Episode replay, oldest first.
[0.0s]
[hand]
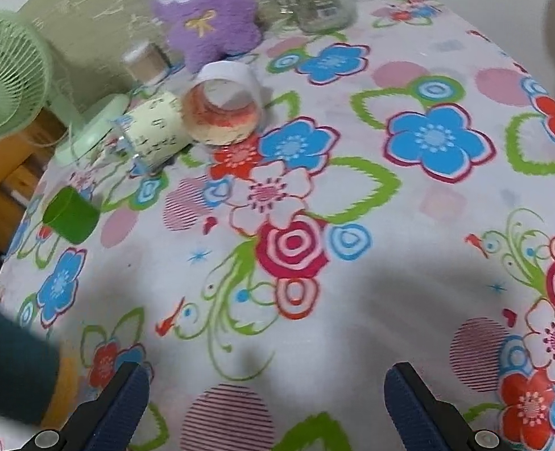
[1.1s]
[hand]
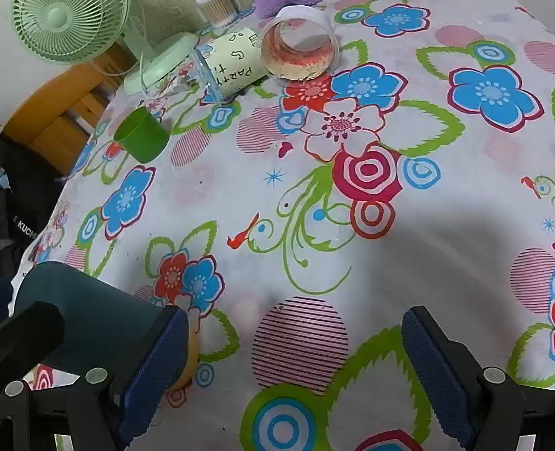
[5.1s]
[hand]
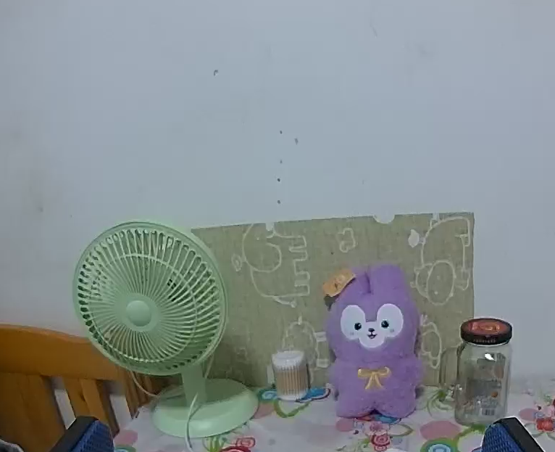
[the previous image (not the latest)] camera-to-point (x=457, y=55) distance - 9.0 inches.
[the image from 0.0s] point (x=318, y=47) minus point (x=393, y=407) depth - 11.4 inches.
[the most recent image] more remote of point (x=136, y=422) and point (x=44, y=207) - Point (x=44, y=207).
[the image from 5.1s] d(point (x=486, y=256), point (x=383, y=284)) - 6.8 inches.
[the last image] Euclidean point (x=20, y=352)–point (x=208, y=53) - 28.6 inches.
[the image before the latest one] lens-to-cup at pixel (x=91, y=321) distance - 4.9 inches.
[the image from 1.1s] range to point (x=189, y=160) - 11.9 inches.
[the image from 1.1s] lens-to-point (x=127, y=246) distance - 11.0 inches.
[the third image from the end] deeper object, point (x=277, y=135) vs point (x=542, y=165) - Point (x=277, y=135).
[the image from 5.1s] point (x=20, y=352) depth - 33.0 inches.
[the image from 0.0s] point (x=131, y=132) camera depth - 11.7 inches.
